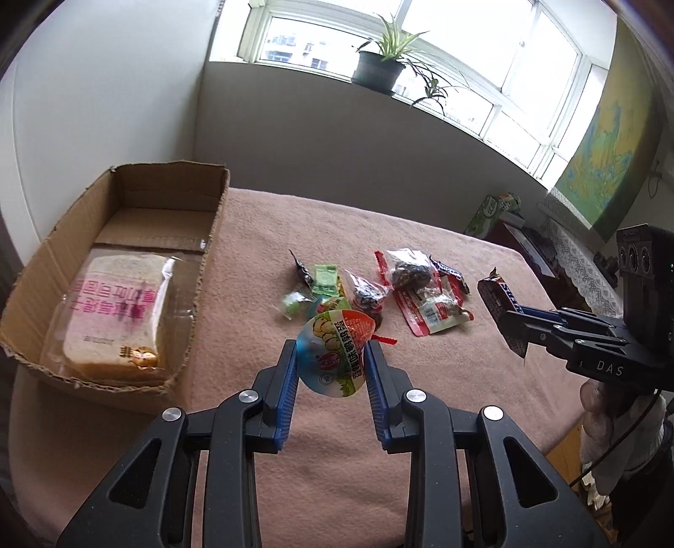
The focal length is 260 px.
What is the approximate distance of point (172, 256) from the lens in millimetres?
227

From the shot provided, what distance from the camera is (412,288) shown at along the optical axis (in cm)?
30.2

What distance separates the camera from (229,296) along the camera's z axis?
0.222 metres

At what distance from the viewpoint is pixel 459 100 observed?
1.249 meters

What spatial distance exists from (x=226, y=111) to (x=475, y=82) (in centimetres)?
155.4

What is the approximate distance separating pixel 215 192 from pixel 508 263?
1.838ft

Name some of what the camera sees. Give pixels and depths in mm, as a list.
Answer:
- round jelly cup [335,352]: 106 mm
- bagged bread loaf [114,308]: 129 mm
- potted plant [379,68]: 555 mm
- open cardboard box [211,236]: 179 mm
- green carton [491,211]: 901 mm
- red-edged packet [434,312]: 277 mm

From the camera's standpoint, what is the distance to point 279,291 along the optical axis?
245mm

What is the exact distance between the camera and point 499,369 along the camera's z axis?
25.2 cm

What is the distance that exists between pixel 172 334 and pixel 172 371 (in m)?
0.038

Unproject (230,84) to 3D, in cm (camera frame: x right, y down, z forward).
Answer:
(-28.2, -54.0, 52.4)

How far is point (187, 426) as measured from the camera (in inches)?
2.41

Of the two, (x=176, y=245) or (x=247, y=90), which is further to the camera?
(x=247, y=90)

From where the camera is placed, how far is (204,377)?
0.164m

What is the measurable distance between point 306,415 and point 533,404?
28.0cm

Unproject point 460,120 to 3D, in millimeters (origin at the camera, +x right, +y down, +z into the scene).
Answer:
(867, -1079, 1359)

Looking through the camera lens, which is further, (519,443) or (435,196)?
(435,196)

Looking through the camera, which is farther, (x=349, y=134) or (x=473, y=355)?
(x=349, y=134)
